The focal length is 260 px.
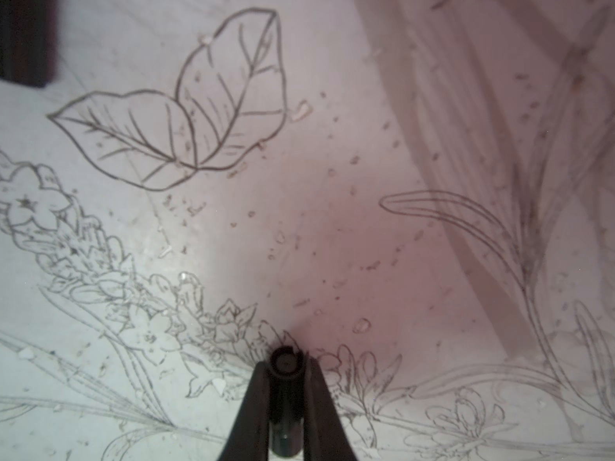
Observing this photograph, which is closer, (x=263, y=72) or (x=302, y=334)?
(x=263, y=72)

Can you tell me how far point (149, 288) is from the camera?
84mm

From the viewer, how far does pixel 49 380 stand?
0.09m

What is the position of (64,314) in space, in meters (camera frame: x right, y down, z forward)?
(-0.083, 0.027, 0.084)

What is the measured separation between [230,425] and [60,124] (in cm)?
11.5

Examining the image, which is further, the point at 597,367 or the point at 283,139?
the point at 597,367

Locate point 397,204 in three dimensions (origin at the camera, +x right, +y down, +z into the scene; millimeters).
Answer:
(27, -8, 85)

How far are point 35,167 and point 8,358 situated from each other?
6.9cm

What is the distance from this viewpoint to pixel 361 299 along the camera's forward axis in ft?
0.31

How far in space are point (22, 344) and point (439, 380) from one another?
0.15m

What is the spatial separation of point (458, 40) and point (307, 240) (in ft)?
0.21

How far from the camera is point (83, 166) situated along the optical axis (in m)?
0.07

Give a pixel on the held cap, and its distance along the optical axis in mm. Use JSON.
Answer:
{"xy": [284, 403], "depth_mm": 92}

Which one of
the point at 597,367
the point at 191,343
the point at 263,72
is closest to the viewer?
the point at 263,72

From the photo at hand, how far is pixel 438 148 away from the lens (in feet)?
0.27

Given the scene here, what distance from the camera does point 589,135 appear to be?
3.36 inches

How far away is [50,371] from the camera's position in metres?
0.09

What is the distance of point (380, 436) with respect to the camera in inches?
4.59
